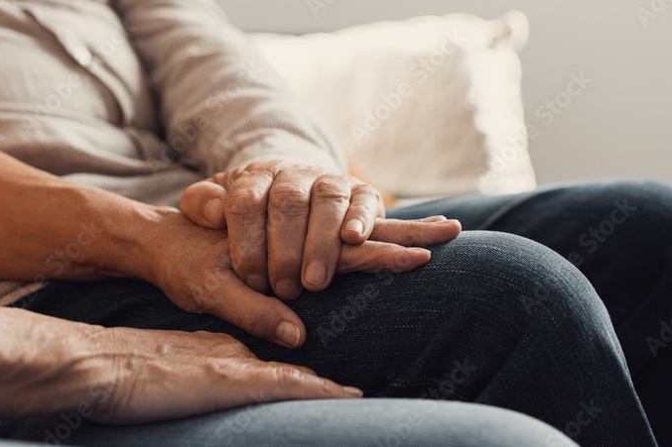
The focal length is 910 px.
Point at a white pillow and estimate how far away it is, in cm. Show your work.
Pixel: (419, 100)
Opposite edges: (252, 37), (526, 134)
Size in the image = sqrt((526 - 252)^2 + (134 - 37)^2) = 291 px
True size ≈ 25.0 cm
Depth = focal length * true size / size in the image = 910 * 25.0 / 291 = 78.2 cm
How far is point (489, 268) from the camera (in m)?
0.400
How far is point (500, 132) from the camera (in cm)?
76.7
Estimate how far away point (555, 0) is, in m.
1.005
